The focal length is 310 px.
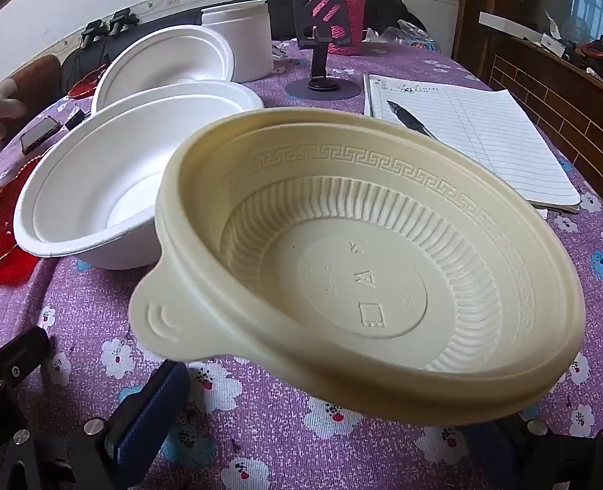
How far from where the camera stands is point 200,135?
98 mm

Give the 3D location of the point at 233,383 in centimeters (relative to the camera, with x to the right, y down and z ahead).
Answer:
(-2.7, 5.3, 10.6)

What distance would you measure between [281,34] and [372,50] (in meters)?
0.93

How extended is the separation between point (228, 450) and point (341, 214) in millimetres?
106

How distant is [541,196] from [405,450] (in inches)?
7.55

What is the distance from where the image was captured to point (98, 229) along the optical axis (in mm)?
164

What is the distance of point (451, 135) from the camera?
8.44 inches

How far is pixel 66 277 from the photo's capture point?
0.15m

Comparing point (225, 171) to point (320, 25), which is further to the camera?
point (320, 25)

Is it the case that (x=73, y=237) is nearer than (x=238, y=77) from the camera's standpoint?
Yes

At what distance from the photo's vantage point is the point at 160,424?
0.08 metres

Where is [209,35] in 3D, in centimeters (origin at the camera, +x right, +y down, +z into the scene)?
(-8.1, -18.4, 21.1)

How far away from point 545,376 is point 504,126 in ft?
0.87

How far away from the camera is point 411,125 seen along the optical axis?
21.6 cm

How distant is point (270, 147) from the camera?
0.12 meters

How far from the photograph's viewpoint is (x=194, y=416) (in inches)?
3.82

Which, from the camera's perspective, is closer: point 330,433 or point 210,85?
point 330,433

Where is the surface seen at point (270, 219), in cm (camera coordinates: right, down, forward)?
(-1.2, -1.1, 12.2)

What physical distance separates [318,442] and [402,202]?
0.10 meters

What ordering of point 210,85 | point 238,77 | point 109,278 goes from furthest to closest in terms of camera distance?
1. point 238,77
2. point 210,85
3. point 109,278

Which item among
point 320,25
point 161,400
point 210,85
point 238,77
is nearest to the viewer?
point 161,400

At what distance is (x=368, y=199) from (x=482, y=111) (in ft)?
0.71

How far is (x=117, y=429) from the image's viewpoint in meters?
0.06
